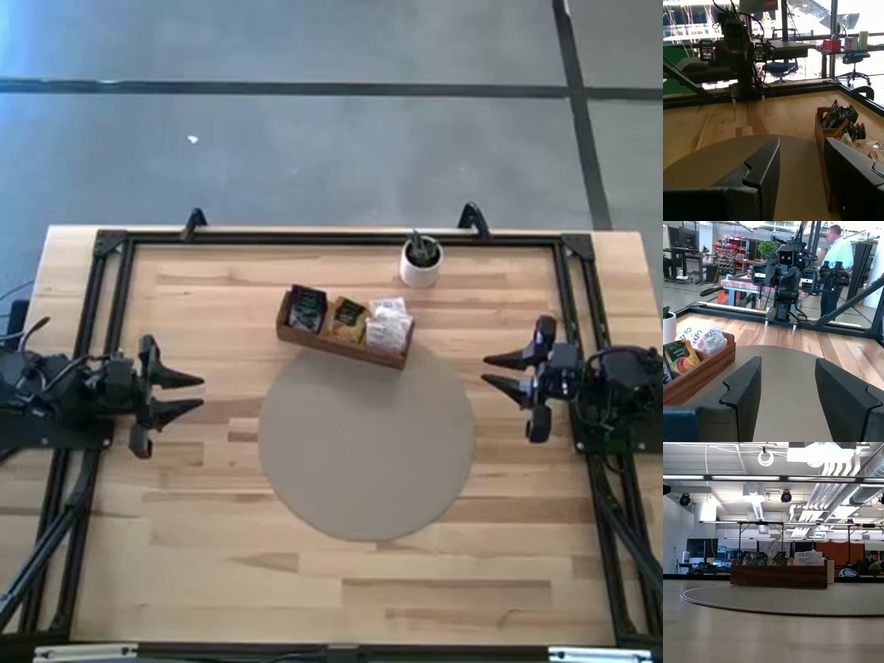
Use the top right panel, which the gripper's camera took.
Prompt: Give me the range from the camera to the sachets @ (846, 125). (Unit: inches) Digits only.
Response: 14.3

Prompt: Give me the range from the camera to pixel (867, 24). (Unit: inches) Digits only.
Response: 131.0

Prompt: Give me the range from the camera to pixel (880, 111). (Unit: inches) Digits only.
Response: 21.7

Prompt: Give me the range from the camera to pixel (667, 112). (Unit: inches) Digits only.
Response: 27.0

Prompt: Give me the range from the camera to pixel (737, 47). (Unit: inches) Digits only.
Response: 22.0

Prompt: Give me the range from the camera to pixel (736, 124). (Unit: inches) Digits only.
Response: 22.2

